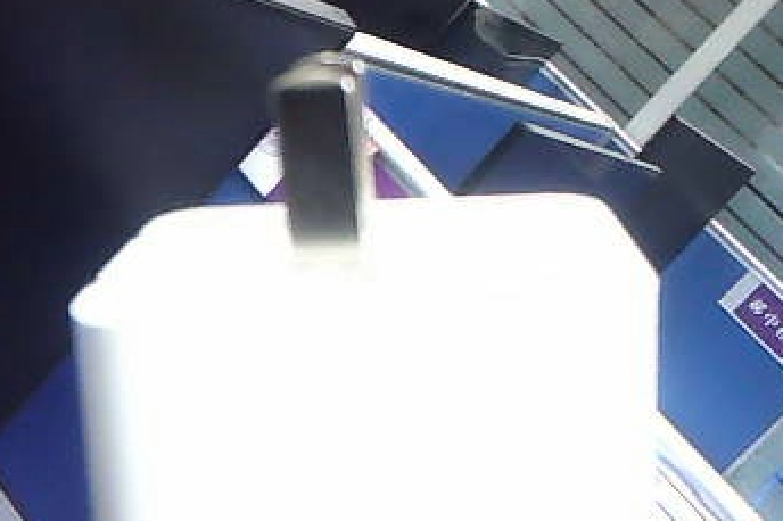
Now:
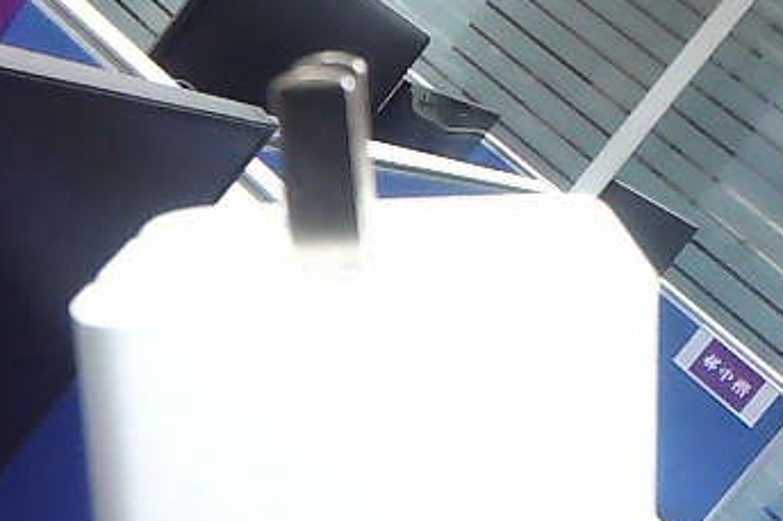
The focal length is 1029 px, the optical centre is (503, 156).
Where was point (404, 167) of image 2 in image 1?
[464, 87]
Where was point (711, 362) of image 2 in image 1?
[757, 307]
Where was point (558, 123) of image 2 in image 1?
[620, 56]
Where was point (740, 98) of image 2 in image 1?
out of view
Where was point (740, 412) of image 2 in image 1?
out of view
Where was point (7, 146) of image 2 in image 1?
[97, 29]
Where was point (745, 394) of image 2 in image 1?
out of view
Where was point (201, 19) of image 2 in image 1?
out of view
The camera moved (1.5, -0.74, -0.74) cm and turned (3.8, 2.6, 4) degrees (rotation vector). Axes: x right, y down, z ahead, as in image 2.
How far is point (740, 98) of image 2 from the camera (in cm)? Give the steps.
Match in image 1: out of view, so can't triangulate
Estimated depth ≈ 173.6 cm
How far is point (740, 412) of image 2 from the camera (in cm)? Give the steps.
Match in image 1: out of view, so can't triangulate
Estimated depth ≈ 159.1 cm
